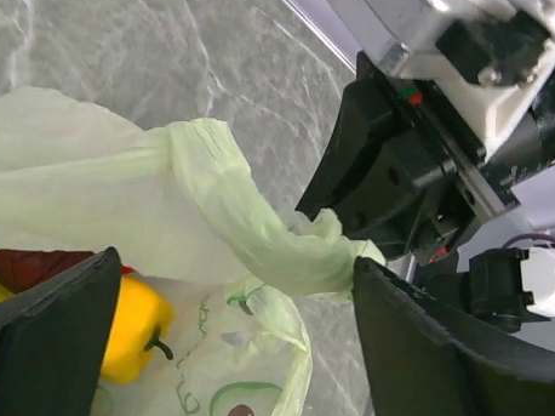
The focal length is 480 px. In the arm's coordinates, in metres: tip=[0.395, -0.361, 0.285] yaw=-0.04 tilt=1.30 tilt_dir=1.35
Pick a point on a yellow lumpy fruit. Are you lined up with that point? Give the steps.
Yellow lumpy fruit: at (132, 320)
Spot straight below the gripper: (52, 334)
Gap right in the image ≈ 0.032 m
Gap up in the image ≈ 0.005 m
Image right, in the arm's axes = (cos(yaw), sin(yaw)) = (cos(-0.04), sin(-0.04)) = (0.999, -0.040)
Image up, in the arm's axes = (-sin(yaw), cos(yaw)) = (0.040, 0.999)
Move = gap right * image right + gap up * image up = 0.032 * (0.999, -0.040) + 0.005 * (0.040, 0.999) = (0.032, 0.004) m
Goal = tip + move = (0.395, -0.361) + (0.032, 0.004) = (0.427, -0.357) m
Length of the move = sqrt(0.032^2 + 0.004^2) = 0.032 m
Lined up (within 0.02 m)? 0.032 >= 0.02, so no
